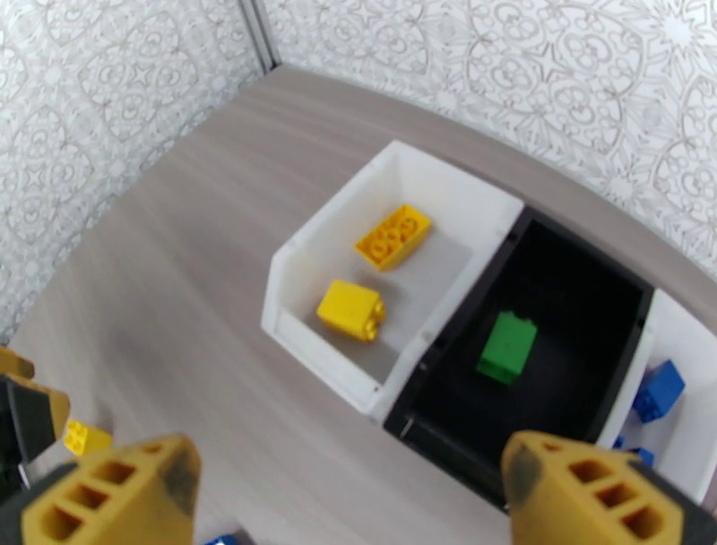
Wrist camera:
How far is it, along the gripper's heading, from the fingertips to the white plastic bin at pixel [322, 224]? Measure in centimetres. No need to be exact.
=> about 20 cm
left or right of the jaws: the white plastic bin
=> left
